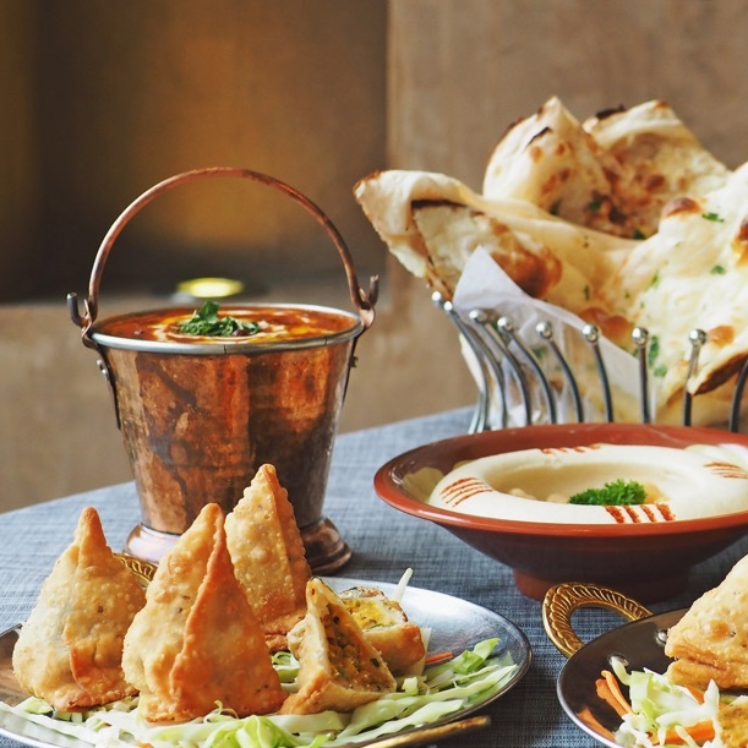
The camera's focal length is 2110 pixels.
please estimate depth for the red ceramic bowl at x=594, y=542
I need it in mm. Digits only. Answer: 792
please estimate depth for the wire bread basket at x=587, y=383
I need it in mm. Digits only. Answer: 1019
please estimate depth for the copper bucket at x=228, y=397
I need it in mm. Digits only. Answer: 854
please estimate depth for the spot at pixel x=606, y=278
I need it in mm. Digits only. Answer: 1030
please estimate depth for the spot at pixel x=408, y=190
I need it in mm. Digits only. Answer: 1000
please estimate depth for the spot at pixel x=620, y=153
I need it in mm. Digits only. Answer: 1103
